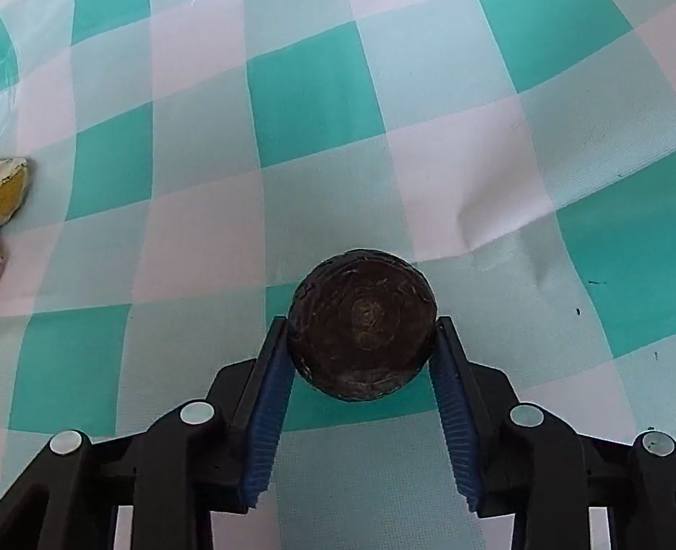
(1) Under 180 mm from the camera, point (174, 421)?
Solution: yes
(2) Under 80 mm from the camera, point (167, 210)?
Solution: no
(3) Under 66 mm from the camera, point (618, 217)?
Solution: no
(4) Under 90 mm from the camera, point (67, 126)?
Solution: no
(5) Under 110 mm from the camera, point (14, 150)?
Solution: no
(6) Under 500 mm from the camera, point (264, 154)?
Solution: yes
